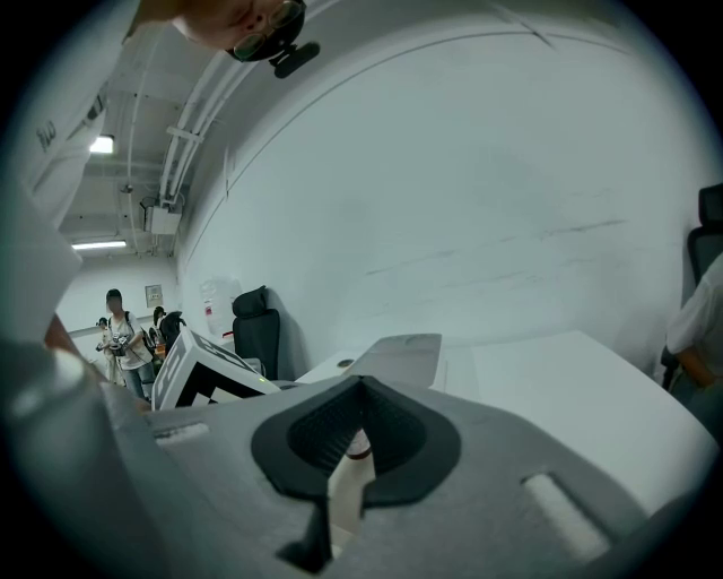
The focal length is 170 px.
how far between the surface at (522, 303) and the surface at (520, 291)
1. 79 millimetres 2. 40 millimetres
2
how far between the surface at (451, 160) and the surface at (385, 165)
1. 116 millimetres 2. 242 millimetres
2
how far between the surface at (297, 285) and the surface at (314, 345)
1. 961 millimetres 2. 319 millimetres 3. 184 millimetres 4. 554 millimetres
2
